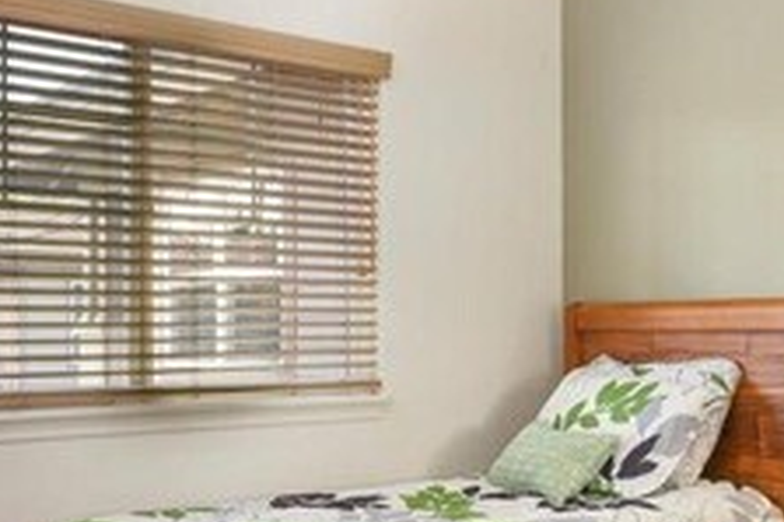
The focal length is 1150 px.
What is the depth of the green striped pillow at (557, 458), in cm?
333.0
